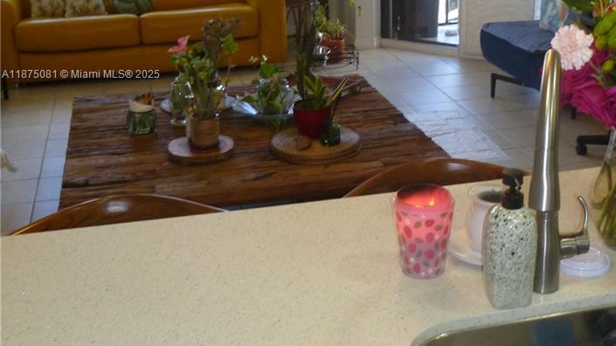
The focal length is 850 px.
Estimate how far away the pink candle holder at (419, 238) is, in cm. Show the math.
Edges: (422, 186), (429, 279)
True size: about 14.2 cm
Size in the image = sqrt((429 - 422)^2 + (279 - 186)^2) = 93 px
Distance = focal length * true size / size in the image = 850 * 14.2 / 93 = 129.8 cm
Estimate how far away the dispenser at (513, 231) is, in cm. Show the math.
Edges: (509, 169), (509, 309)
True size: about 19.7 cm
Size in the image = 309 - 169 = 140 px
Distance = focal length * true size / size in the image = 850 * 19.7 / 140 = 119.6 cm
